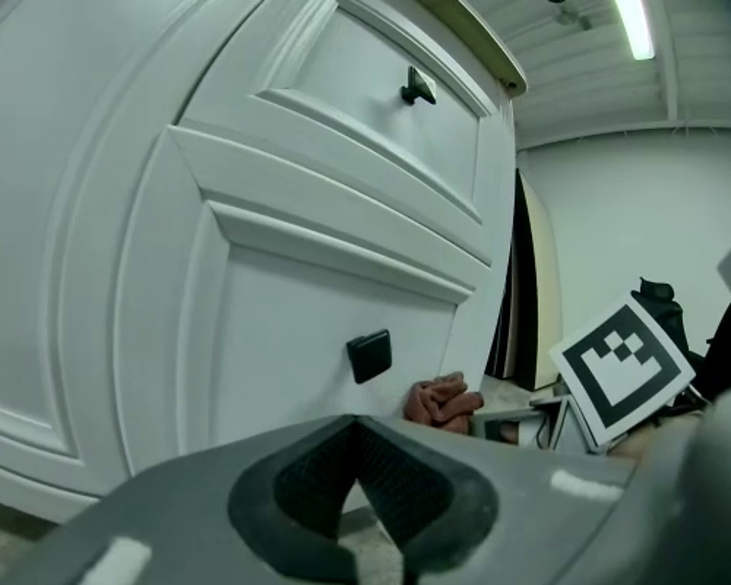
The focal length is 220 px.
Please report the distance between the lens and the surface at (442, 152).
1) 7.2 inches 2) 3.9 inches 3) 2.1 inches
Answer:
1
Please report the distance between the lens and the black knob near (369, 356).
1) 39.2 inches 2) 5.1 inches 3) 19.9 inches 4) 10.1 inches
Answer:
2
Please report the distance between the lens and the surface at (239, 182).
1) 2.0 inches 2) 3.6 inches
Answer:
2
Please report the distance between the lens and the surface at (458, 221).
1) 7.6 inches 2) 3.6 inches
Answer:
1
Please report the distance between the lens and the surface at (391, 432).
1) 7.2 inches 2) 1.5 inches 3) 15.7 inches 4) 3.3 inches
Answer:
4
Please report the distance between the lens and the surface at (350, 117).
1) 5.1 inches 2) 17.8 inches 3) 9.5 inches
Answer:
1
